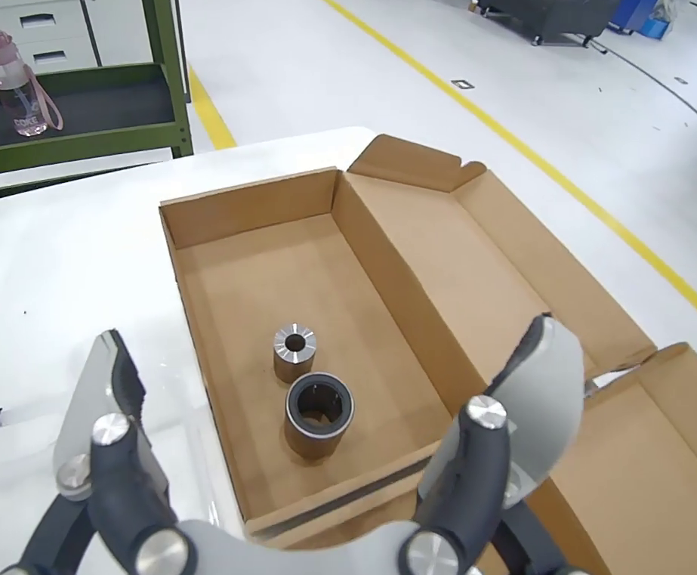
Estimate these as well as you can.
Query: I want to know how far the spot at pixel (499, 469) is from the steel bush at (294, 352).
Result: 24.2 centimeters
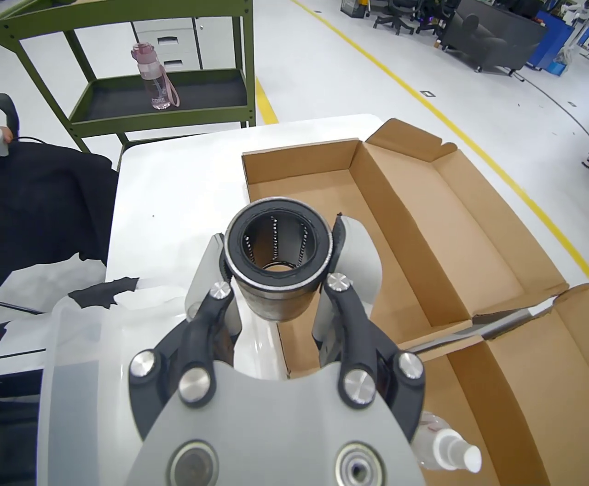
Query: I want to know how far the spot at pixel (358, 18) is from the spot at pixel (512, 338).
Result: 438.8 centimeters
